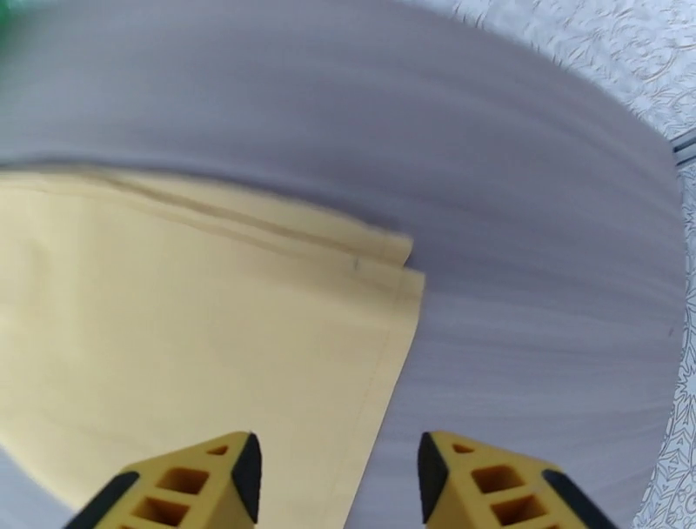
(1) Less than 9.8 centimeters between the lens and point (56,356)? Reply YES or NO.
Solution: NO
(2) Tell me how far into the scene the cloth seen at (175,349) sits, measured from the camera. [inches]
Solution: I'd estimate 7.3 inches.
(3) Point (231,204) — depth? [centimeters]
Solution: Somewhere near 20.0 centimeters.
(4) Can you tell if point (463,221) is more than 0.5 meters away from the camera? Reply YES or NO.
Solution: NO
